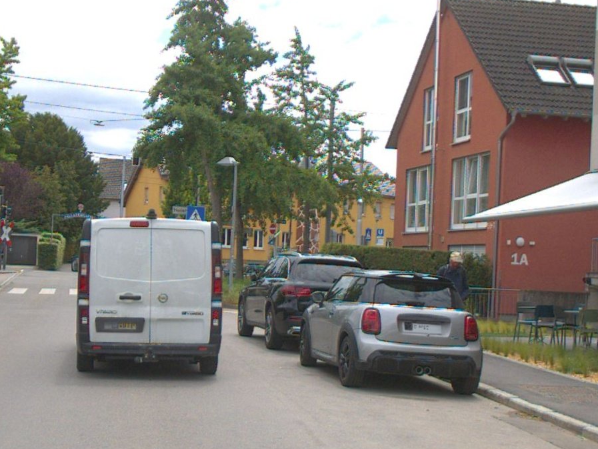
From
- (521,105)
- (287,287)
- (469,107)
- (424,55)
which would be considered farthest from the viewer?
(424,55)

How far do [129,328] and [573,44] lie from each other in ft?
86.4

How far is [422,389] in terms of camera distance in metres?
13.7

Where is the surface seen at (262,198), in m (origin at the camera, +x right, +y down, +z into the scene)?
(-1.46, -0.97, 42.32)

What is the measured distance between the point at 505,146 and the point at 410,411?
72.7 ft

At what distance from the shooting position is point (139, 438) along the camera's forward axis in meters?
8.86

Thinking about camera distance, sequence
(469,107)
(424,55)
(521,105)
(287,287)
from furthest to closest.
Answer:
(424,55)
(469,107)
(521,105)
(287,287)

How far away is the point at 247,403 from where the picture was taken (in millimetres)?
11125

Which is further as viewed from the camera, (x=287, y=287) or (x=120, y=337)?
(x=287, y=287)

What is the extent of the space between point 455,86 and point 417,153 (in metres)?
3.62

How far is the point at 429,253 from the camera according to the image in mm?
32688

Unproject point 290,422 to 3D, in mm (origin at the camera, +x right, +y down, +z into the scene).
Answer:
(-79, 1768, 10078)

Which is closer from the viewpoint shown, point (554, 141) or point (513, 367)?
point (513, 367)

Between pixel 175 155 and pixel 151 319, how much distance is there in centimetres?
2211

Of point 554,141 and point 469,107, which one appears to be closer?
point 554,141

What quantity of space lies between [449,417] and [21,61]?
36772 millimetres

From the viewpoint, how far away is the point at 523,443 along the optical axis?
996 cm

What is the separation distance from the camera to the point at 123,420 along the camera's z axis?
9919mm

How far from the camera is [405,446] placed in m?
9.20

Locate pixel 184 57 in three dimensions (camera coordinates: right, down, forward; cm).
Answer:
(-368, -511, 3446)

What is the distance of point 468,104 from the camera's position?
1402 inches

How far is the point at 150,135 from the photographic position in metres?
34.8

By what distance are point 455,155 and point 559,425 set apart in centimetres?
2545
